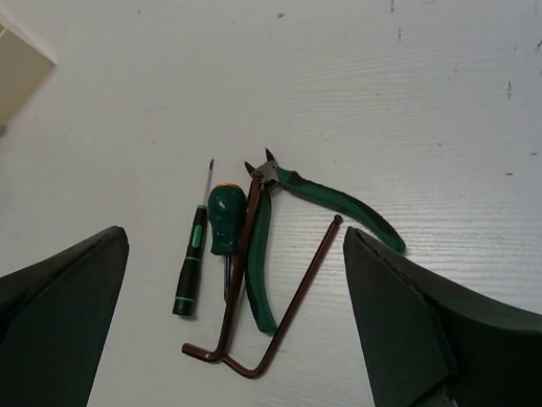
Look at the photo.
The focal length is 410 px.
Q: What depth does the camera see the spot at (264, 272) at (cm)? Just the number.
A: 33.9
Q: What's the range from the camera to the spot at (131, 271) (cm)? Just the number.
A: 39.0
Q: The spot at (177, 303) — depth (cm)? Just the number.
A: 34.1
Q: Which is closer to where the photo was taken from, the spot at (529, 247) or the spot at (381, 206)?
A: spot at (529, 247)
